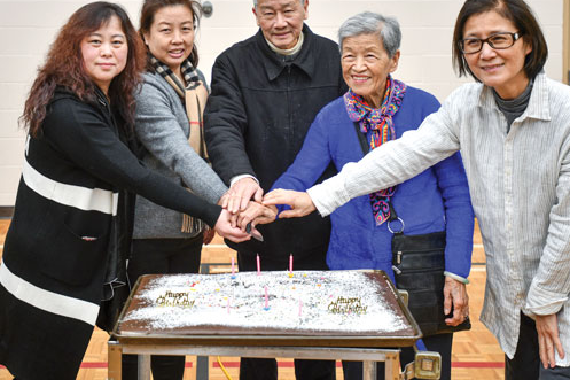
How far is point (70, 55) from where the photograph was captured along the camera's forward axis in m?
1.79

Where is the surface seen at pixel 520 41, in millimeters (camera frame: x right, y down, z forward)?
(530, -333, 1489)

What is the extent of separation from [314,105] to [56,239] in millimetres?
865

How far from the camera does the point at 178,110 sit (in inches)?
85.5

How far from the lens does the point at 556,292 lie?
1510 millimetres

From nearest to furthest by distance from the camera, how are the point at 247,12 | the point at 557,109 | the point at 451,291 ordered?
the point at 557,109
the point at 451,291
the point at 247,12

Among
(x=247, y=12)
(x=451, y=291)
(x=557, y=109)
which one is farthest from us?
(x=247, y=12)

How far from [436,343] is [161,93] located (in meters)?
1.12

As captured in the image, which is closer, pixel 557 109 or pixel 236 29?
pixel 557 109

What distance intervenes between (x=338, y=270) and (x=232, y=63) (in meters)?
0.77

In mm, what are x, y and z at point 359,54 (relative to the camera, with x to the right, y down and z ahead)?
(203, -368, 1812)

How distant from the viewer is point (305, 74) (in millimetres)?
2112

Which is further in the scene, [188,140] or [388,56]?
[188,140]

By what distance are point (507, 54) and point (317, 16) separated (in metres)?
4.31

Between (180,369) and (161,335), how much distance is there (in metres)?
0.94

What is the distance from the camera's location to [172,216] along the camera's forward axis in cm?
216

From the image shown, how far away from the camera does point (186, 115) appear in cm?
221

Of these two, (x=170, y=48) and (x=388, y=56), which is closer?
(x=388, y=56)

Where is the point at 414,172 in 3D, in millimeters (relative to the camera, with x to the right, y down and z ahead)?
(345, -46, 1776)

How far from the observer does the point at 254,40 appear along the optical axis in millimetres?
2180

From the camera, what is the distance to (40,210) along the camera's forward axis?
177cm

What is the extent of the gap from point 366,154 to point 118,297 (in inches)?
33.0

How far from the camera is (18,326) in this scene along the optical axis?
71.6 inches
